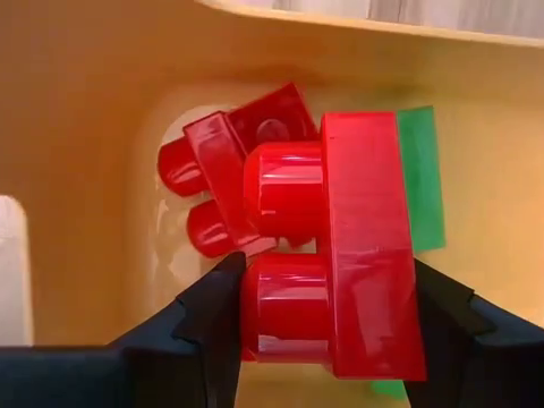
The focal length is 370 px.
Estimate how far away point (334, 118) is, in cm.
9.0
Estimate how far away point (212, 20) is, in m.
0.112
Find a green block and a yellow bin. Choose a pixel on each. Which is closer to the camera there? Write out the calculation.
Green block: at (416, 119), depth ≈ 16.8 cm
Yellow bin: at (53, 85), depth ≈ 10.9 cm
Compare the depths: 10.9 < 16.8
Closer: yellow bin
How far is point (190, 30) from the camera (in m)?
0.121
